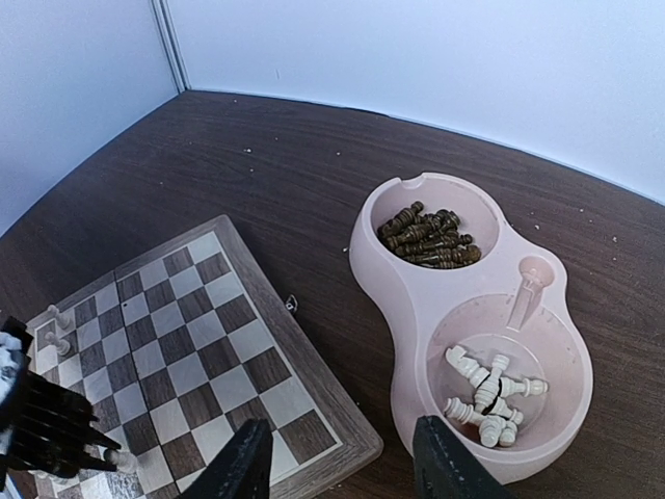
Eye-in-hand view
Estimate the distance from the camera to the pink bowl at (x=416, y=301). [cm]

Approximately 25.5 centimetres.

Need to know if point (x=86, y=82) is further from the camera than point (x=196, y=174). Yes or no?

Yes.

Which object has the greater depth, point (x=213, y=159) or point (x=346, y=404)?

Point (x=213, y=159).

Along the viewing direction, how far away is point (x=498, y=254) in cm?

Approximately 27.8 centimetres.

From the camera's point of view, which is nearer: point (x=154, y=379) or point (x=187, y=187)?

Point (x=154, y=379).

